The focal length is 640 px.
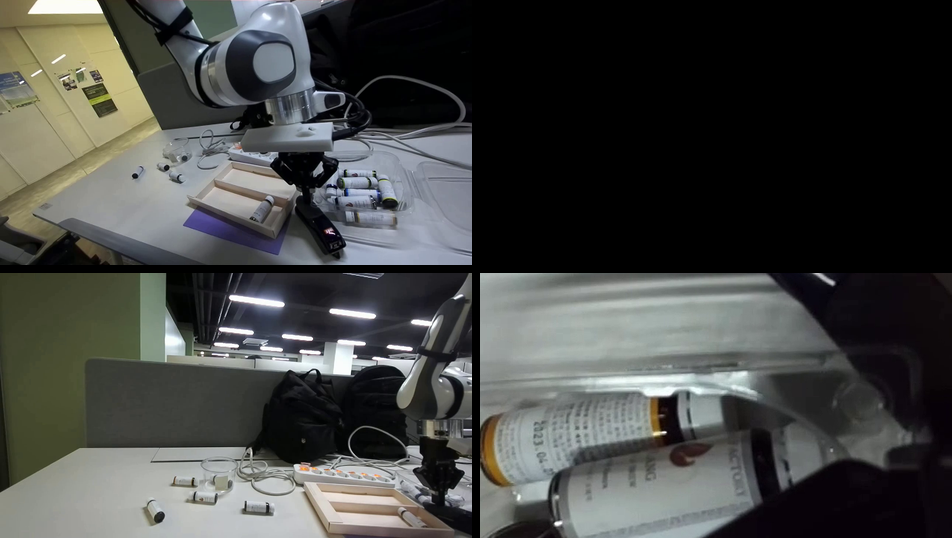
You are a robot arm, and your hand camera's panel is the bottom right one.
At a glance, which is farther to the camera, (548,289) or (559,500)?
(548,289)

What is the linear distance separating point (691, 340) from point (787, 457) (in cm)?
5.5

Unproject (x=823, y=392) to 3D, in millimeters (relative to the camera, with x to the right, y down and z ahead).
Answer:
(32, -4, 187)

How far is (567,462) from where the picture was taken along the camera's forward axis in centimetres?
21.1

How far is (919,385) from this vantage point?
160mm

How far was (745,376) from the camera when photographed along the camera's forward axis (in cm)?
19.9

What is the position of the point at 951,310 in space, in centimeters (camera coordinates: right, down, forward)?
(6.4, -2.6, 16.4)

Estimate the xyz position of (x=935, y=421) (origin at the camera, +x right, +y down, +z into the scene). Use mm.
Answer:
(52, 4, 146)

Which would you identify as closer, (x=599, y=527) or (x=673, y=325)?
(x=599, y=527)

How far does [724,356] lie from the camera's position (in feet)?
0.696

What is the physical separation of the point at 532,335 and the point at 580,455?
45 mm

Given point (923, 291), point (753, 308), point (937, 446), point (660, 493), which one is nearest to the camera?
point (937, 446)

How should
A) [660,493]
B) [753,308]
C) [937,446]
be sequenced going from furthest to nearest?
[753,308] → [660,493] → [937,446]

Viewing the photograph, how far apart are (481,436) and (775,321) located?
10.0 centimetres

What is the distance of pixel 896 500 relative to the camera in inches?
4.74

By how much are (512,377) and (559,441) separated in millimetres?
35

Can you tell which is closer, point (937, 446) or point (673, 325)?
point (937, 446)

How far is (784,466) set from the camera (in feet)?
0.599

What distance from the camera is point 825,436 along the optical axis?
18.5cm

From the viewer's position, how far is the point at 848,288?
6.71 inches

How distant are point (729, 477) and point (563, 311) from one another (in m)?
0.083

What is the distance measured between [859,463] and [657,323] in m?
0.111

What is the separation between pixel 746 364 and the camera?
0.677ft
